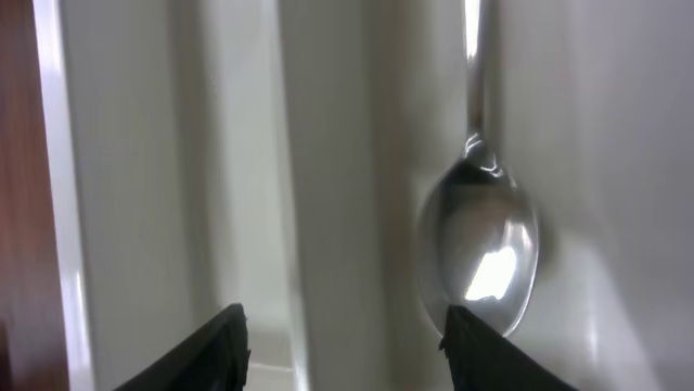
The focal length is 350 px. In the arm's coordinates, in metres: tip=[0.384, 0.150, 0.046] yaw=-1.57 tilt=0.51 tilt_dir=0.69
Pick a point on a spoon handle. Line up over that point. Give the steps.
Spoon handle: at (480, 22)
Where the gripper would land: (386, 275)
Offset right in the image ≈ 0.034 m
Offset up in the image ≈ 0.097 m
Image right, in the arm's axes = (cos(yaw), sin(yaw)) = (cos(-1.57), sin(-1.57)) = (0.001, -1.000)
Image up, in the arm's axes = (-sin(yaw), cos(yaw)) = (1.000, 0.001)
Move = offset right × image right + offset up × image up = 0.034 × (0.001, -1.000) + 0.097 × (1.000, 0.001) = (0.097, -0.034) m
Goal = tip + move = (0.384, 0.150) + (0.097, -0.034) = (0.481, 0.116) m
Length of the move = √(0.097² + (-0.034)²) = 0.103 m
Lined up before the move (within 0.02 m)? 0.103 ≥ 0.02, so no
